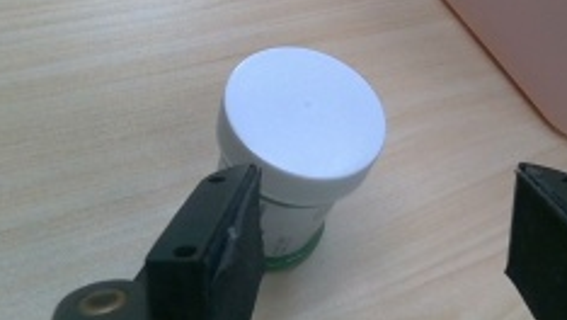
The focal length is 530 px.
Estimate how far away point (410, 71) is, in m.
0.225
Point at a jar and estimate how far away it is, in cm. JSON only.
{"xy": [301, 153], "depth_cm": 11.6}
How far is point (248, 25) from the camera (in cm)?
20.8
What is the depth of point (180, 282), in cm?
6.9
